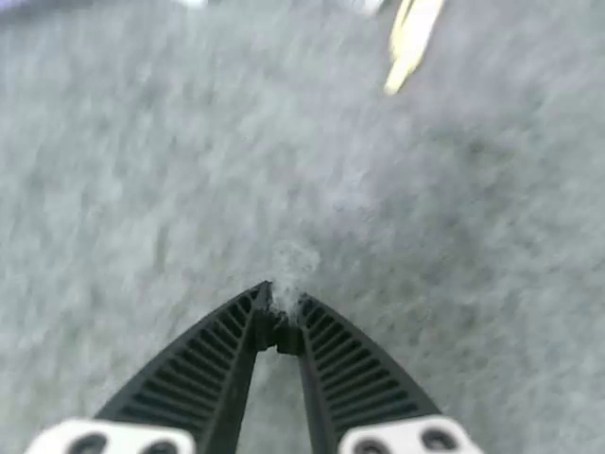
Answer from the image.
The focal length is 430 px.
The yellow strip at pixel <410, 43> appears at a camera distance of 6 in.
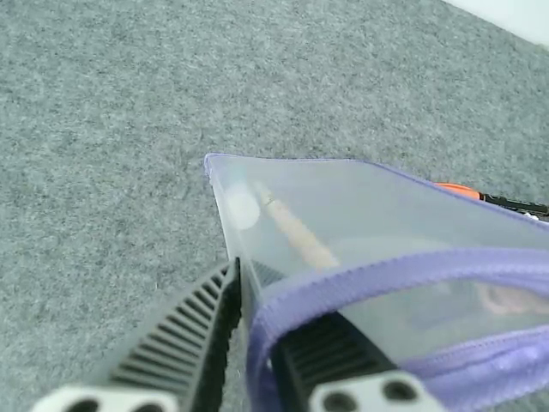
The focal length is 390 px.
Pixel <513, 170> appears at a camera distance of 14 in.
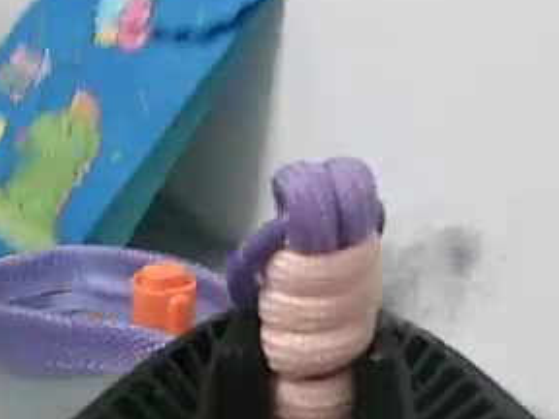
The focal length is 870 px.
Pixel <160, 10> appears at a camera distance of 25 in.
